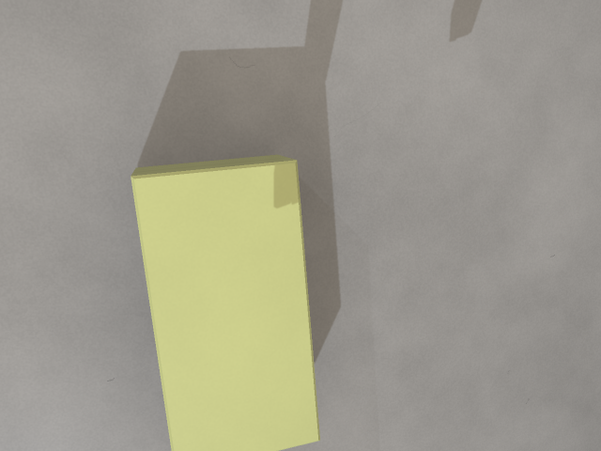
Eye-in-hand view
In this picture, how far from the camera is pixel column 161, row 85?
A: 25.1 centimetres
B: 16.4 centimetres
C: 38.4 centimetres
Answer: B
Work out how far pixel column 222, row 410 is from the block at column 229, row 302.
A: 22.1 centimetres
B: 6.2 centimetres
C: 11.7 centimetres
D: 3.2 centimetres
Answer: D
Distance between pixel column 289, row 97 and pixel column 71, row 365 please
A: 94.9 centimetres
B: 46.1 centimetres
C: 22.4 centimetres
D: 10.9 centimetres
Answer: D
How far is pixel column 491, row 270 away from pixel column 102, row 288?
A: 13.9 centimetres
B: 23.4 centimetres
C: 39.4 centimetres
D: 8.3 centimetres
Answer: A
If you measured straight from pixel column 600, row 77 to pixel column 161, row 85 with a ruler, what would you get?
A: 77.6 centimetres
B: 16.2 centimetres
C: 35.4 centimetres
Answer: B
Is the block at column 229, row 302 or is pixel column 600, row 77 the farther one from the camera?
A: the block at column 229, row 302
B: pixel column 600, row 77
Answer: B
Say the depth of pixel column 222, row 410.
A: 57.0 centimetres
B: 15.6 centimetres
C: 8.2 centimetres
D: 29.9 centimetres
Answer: B
